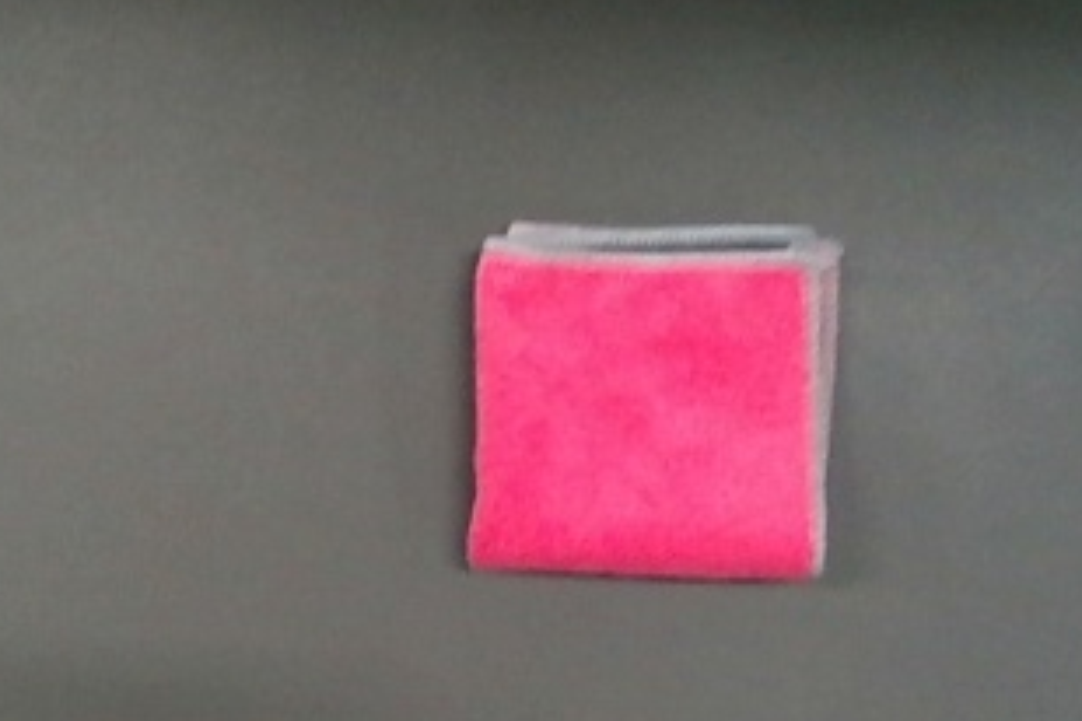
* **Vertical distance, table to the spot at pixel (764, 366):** 17 mm.
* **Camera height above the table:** 493 mm.
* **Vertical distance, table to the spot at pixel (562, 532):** 17 mm.
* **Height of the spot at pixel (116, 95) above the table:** 0 mm.
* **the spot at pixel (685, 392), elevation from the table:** 18 mm.
